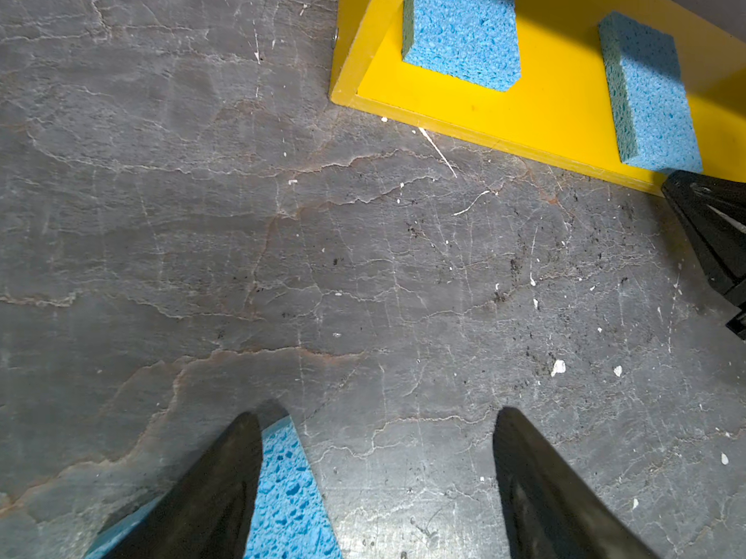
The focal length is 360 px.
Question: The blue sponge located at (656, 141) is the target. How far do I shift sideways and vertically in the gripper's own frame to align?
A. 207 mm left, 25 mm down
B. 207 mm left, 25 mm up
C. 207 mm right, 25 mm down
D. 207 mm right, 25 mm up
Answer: D

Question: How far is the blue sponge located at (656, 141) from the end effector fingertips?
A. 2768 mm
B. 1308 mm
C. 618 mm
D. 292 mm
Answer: D

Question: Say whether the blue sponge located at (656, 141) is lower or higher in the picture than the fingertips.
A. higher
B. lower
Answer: A

